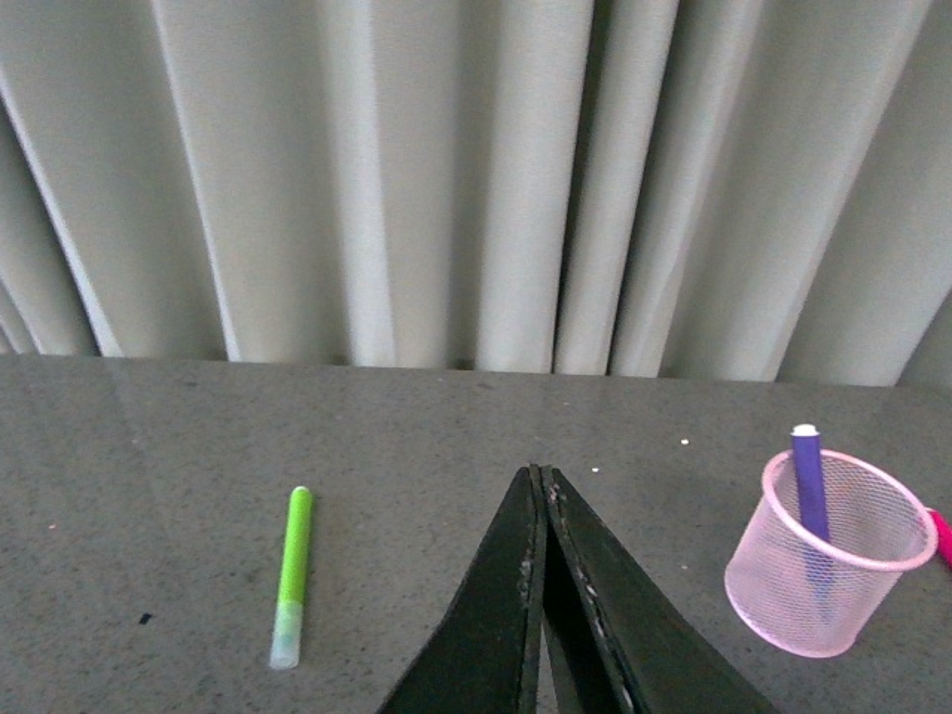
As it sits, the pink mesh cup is nine centimetres tall.
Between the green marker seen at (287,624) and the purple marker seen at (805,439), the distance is thirty-three centimetres.
